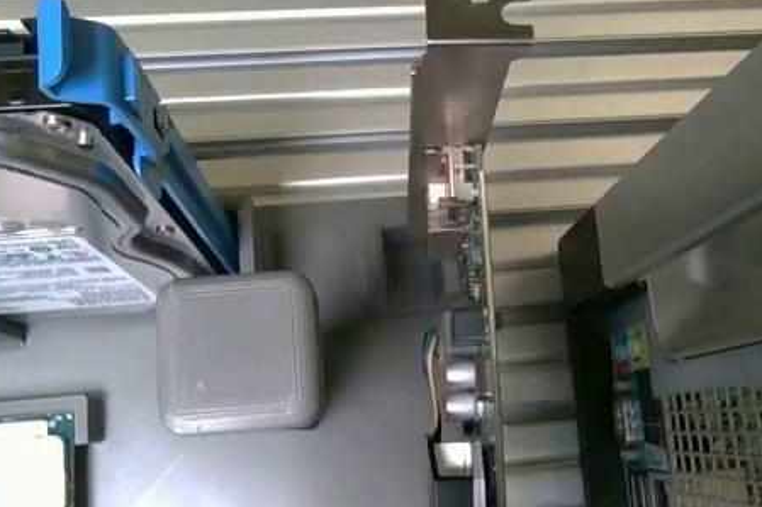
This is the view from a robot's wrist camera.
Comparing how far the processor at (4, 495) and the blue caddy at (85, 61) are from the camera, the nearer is the blue caddy.
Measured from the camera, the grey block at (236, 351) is 122 mm away.
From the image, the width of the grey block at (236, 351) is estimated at 30 mm.
